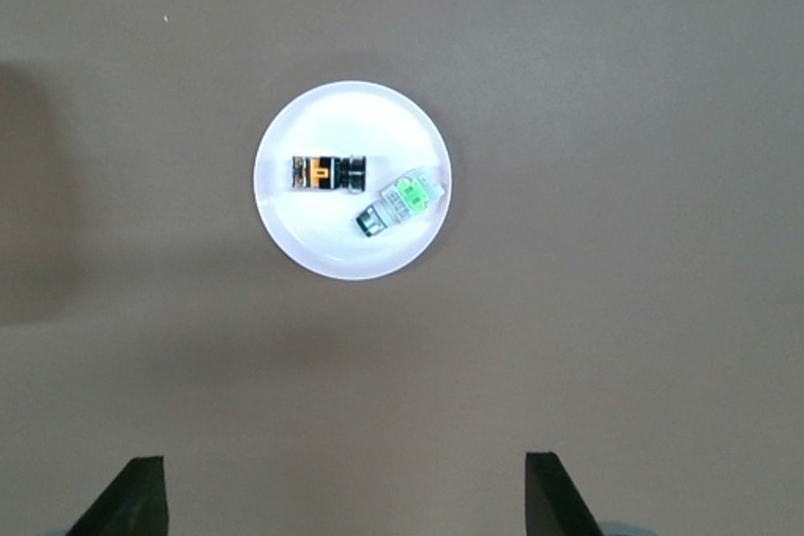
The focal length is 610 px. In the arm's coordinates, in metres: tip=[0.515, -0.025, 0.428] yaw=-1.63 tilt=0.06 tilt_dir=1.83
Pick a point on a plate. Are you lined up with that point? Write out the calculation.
Plate: pixel (341, 119)
Going straight down, the gripper lands at: (393, 246)
Gap right in the picture: about -0.049 m
Gap up in the picture: about 0.121 m
Picture right, in the arm's axes = (cos(yaw), sin(yaw)) = (cos(-1.63), sin(-1.63)) = (-0.059, -0.998)
Picture up, in the arm's axes = (-sin(yaw), cos(yaw)) = (0.998, -0.059)
Move = gap right * picture right + gap up * picture up = -0.049 * (-0.059, -0.998) + 0.121 * (0.998, -0.059) = (0.124, 0.042) m
New position = tip + move = (0.515, -0.025) + (0.124, 0.042) = (0.639, 0.017) m
Distance to move = sqrt(0.124^2 + 0.042^2) = 0.131 m
Lined up (within 0.02 m)? 0.131 >= 0.02, so no
